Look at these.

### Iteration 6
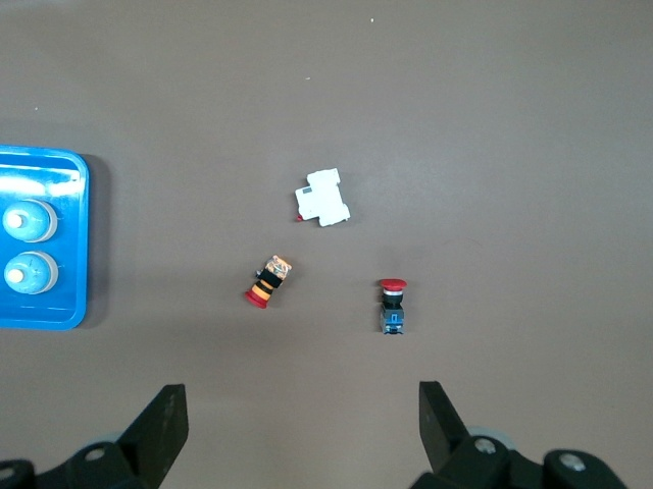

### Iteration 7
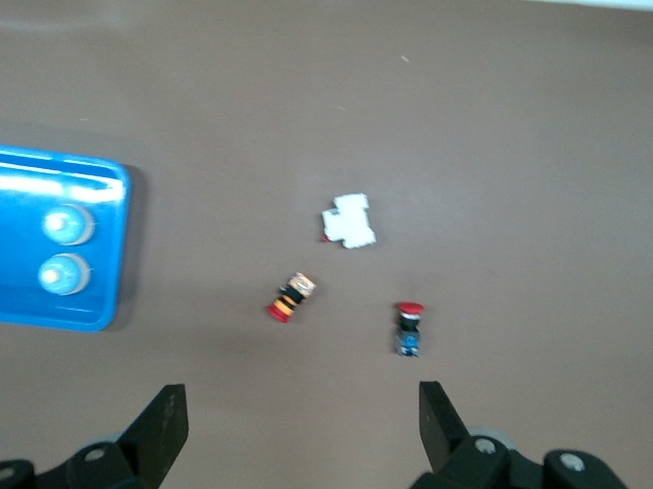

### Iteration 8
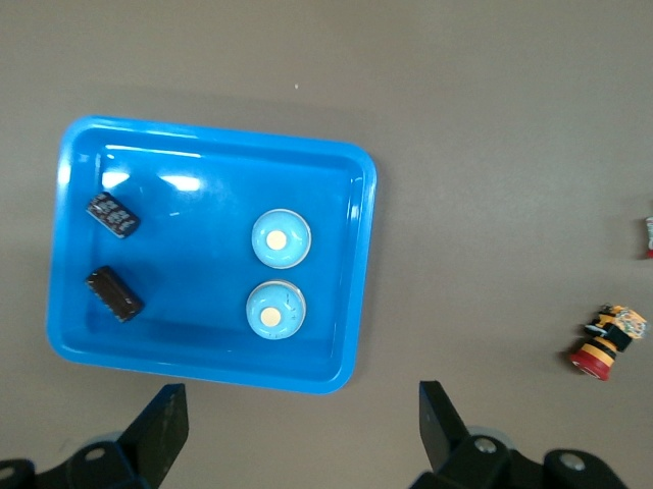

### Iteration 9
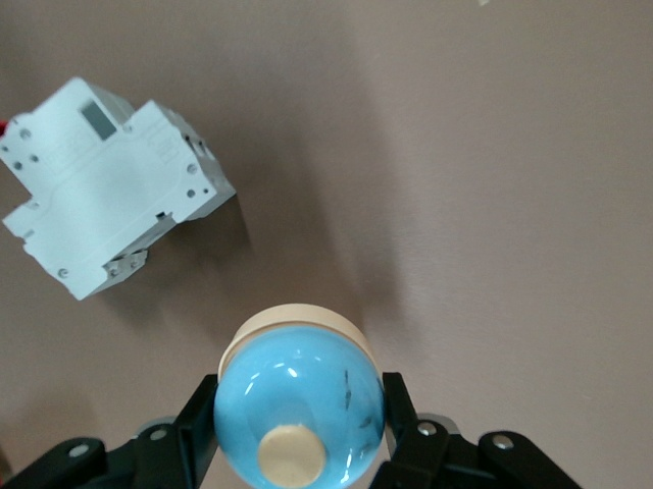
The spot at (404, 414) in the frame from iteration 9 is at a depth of 12.3 cm.
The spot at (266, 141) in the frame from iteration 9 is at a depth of 18.3 cm.
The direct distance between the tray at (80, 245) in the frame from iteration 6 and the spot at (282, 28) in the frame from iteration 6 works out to 43.1 cm.
